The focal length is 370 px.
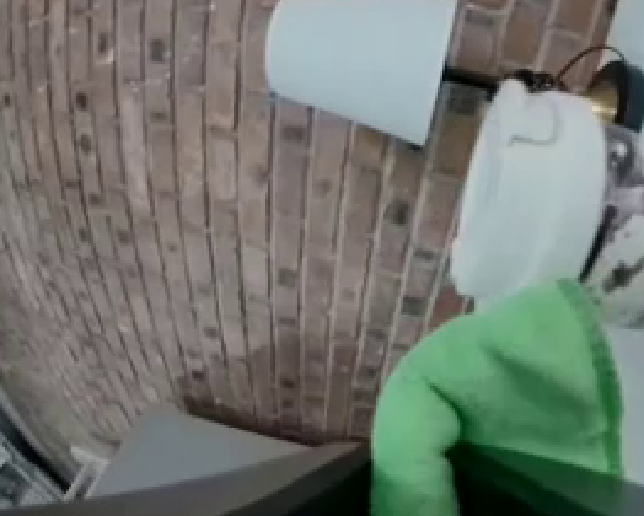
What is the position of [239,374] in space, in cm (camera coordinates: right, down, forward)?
(-20.0, 27.3, 87.2)

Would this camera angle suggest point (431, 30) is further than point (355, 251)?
No

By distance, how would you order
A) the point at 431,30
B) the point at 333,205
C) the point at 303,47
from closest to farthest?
the point at 431,30
the point at 303,47
the point at 333,205

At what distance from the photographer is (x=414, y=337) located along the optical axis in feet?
2.242

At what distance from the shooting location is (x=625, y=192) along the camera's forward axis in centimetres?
8.1

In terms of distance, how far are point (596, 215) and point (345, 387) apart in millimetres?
781

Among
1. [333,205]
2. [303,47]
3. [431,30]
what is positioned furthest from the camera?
[333,205]

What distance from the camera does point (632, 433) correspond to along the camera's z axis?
0.215 metres

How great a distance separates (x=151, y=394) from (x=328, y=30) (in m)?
1.058

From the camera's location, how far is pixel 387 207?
57.0 cm

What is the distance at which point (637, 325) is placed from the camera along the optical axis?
101mm

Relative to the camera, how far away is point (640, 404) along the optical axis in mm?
214

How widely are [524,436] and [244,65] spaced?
1.895 feet

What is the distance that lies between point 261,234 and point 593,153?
23.78 inches

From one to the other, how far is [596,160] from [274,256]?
616 millimetres

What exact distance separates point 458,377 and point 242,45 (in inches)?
22.16

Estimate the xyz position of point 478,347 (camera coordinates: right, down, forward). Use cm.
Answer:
(4.1, 2.5, 9.1)

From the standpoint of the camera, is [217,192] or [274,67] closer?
[274,67]

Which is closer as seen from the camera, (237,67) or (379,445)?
(379,445)

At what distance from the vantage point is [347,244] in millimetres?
622

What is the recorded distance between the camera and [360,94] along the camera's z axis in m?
0.335

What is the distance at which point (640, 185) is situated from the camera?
0.266 ft

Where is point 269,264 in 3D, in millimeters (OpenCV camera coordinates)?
(-96, 11, 685)
